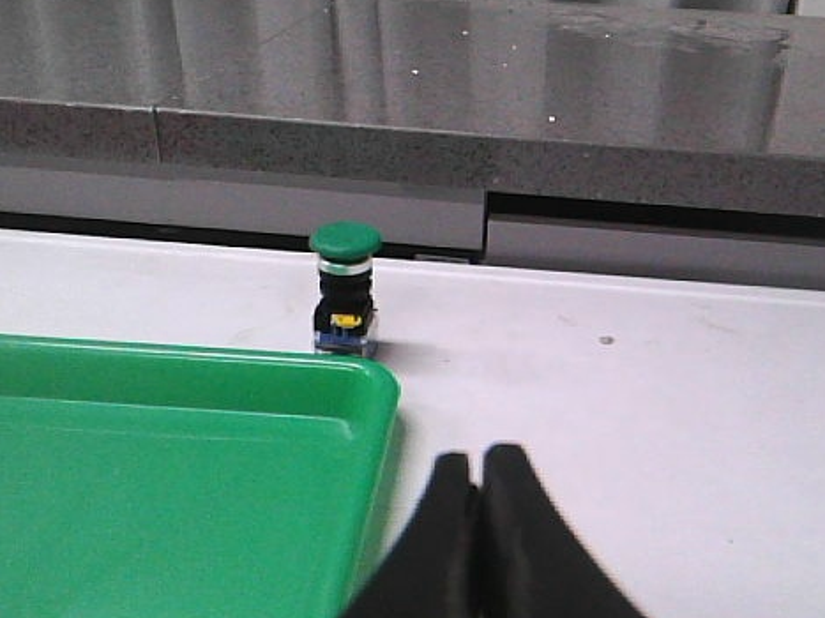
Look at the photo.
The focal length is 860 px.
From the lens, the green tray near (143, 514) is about 38 cm away.
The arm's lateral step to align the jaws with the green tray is 14 cm to the left.
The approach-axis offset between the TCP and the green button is 33 cm.
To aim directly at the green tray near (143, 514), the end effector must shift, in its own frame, down.
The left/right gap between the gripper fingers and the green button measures 7 cm to the left.
